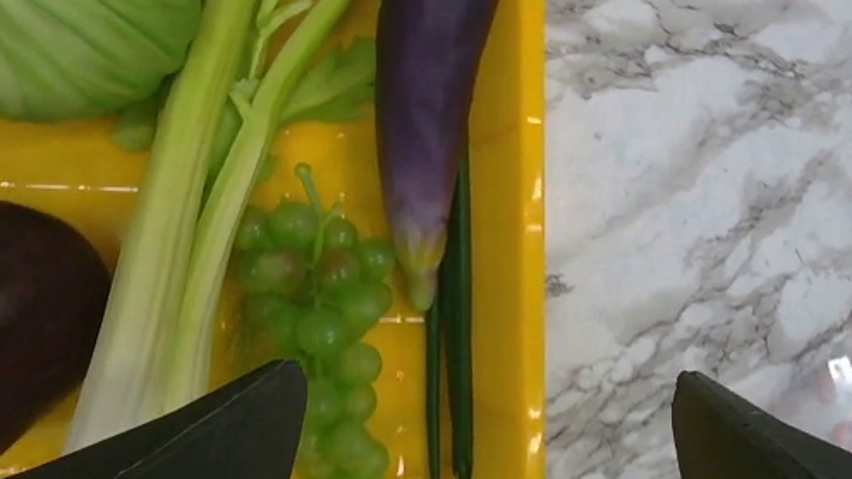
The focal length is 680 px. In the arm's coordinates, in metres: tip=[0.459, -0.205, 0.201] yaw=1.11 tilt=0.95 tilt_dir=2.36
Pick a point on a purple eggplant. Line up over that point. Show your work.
Purple eggplant: pixel (435, 57)
Spot straight below the gripper: (366, 352)
Offset right in the picture: about 0.024 m
Offset up in the picture: about 0.116 m
Picture right, in the arm's axes = (cos(yaw), sin(yaw)) = (cos(1.11), sin(1.11)) = (0.445, 0.896)
Picture up, in the arm's axes = (-sin(yaw), cos(yaw)) = (-0.896, 0.445)
Move = offset right * picture right + offset up * picture up = 0.024 * (0.445, 0.896) + 0.116 * (-0.896, 0.445) = (-0.093, 0.073) m
New position = tip + move = (0.459, -0.205) + (-0.093, 0.073) = (0.366, -0.132) m
Length of the move = sqrt((-0.093)^2 + 0.073^2) = 0.118 m
Lined up already (within 0.02 m)? 0.118 >= 0.02, so no
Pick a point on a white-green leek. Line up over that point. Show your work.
White-green leek: pixel (172, 261)
Spot straight below the gripper: (366, 352)
Offset right in the picture: about -0.069 m
Offset up in the picture: about 0.033 m
Picture right, in the arm's axes = (cos(yaw), sin(yaw)) = (cos(1.11), sin(1.11)) = (0.445, 0.896)
Picture up, in the arm's axes = (-sin(yaw), cos(yaw)) = (-0.896, 0.445)
Move = offset right * picture right + offset up * picture up = -0.069 * (0.445, 0.896) + 0.033 * (-0.896, 0.445) = (-0.060, -0.047) m
New position = tip + move = (0.459, -0.205) + (-0.060, -0.047) = (0.399, -0.252) m
Length of the move = sqrt((-0.060)^2 + (-0.047)^2) = 0.076 m
Lined up already (within 0.02 m)? 0.076 >= 0.02, so no
